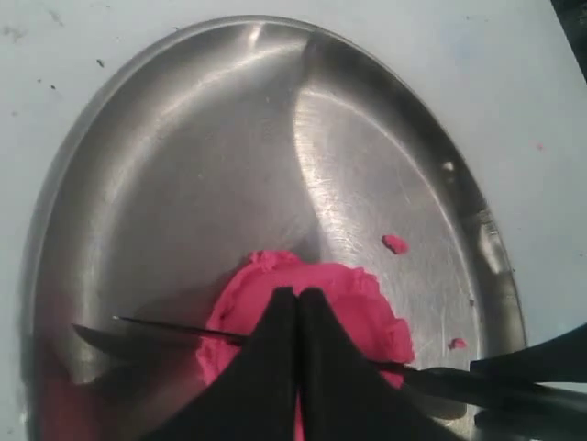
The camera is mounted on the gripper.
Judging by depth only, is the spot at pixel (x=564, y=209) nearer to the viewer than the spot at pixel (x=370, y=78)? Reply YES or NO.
NO
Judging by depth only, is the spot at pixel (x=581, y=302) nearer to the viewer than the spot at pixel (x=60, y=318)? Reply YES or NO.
NO
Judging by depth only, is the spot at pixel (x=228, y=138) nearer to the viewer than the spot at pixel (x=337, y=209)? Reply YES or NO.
YES
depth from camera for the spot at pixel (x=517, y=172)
36.6 cm
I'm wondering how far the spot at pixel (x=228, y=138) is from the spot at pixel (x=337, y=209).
6.4 cm
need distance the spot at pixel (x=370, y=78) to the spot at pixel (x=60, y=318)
19.2 cm
